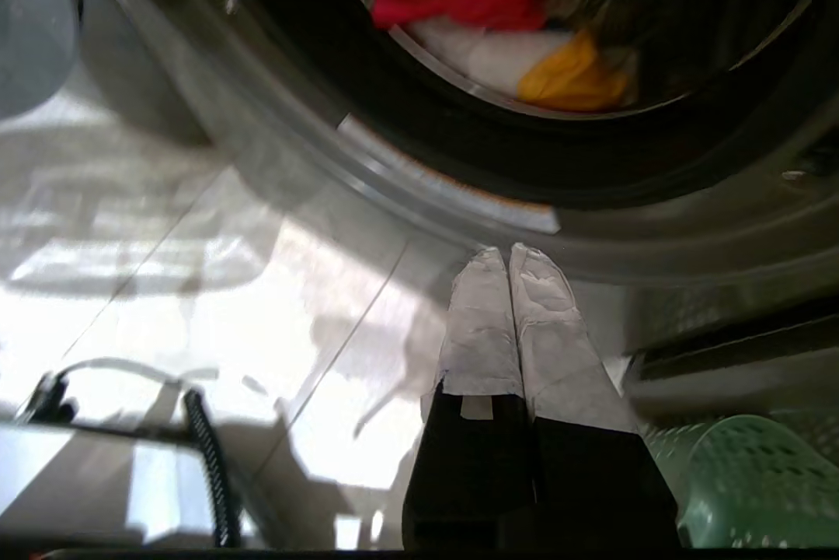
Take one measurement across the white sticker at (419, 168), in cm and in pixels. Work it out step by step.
Physical size ≈ 25.5 cm
Endpoints: (338, 131), (558, 231)
Size in the image = √((558 − 338)² + (231 − 131)²) = 242 px
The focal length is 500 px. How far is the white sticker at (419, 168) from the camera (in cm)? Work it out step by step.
Depth = focal length × physical size / size in the image = 500 × 25.5 / 242 = 52.7 cm
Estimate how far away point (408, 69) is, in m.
0.50
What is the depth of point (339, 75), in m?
0.46
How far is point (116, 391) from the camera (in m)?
0.75
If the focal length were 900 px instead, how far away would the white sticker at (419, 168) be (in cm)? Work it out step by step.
Depth = focal length × physical size / size in the image = 900 × 25.5 / 242 = 94.8 cm
